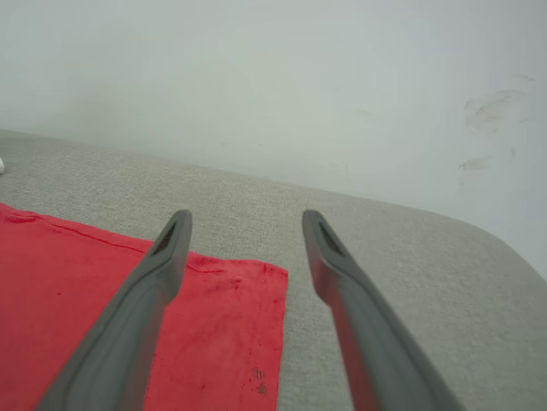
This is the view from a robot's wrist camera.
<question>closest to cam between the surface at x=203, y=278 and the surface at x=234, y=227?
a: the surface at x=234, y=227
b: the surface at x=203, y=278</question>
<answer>b</answer>
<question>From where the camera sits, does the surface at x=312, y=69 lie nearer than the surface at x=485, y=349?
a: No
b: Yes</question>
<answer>a</answer>
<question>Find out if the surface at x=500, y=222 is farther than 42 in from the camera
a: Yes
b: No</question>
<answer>b</answer>
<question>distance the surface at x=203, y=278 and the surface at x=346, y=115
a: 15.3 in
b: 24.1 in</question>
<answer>a</answer>
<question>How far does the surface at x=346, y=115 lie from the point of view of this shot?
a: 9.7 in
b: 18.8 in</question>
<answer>b</answer>
